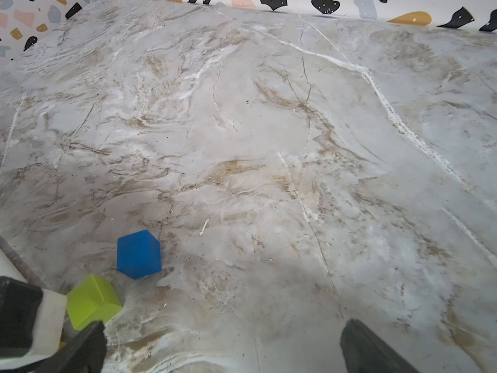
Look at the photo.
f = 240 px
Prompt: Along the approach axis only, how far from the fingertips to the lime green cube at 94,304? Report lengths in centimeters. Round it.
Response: Depth-wise, along the approach, the lime green cube at 94,304 lies in front of the fingers by 8 cm.

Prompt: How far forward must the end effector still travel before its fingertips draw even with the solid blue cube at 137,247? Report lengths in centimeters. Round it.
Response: Measured along the approach axis, the fingertips are short of the solid blue cube at 137,247 by 12 cm.

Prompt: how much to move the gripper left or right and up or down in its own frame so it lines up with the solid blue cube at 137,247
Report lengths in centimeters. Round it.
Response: The sideways and vertical offset from the gripper's axis to the solid blue cube at 137,247 is 8 cm left and 5 cm down.

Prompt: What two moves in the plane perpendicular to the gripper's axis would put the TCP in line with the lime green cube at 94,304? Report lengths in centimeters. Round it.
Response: To center the lime green cube at 94,304 on the tool axis, the gripper moves 11 cm left and 8 cm down.

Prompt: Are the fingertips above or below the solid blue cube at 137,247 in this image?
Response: The fingertips appear below the solid blue cube at 137,247 in the image.

